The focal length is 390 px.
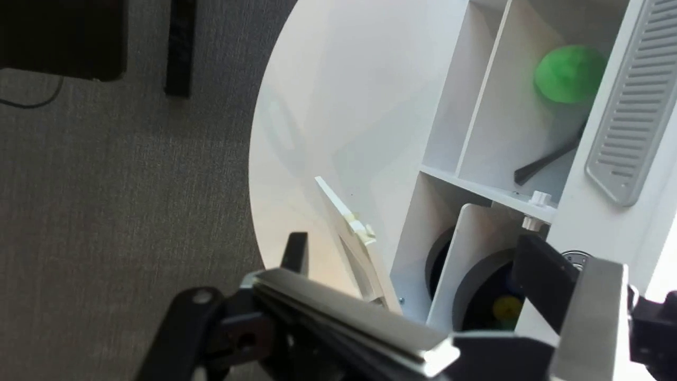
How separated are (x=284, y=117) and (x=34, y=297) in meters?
1.258

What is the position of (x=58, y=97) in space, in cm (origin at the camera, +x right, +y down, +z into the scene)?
(-84.1, -28.4, 116.3)

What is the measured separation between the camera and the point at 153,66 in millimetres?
1192

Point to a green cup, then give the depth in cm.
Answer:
(569, 74), 43.0 cm

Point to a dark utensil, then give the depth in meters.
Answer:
(545,161), 0.494 meters

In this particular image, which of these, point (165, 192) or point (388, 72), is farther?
point (165, 192)

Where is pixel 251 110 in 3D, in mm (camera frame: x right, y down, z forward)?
(-289, -269, 1278)

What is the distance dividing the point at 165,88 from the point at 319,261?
858 mm

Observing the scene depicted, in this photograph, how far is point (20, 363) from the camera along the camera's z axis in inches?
52.65

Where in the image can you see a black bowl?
(481, 298)

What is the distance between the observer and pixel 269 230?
2.037 ft

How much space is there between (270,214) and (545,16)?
17.89 inches

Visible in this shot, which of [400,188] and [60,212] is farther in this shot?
[60,212]

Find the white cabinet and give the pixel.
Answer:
(576, 198)

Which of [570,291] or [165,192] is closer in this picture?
[570,291]

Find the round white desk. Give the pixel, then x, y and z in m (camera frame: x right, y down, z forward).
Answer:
(306, 95), at (-0.049, -0.144, 0.576)

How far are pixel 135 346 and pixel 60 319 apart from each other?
0.258 meters

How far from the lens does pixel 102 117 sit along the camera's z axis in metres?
1.196

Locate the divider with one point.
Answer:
(476,189)

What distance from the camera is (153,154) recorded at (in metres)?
1.249

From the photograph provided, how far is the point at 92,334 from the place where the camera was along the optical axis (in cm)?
135.2

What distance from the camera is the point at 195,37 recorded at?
120.2cm

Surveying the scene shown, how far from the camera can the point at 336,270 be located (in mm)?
657
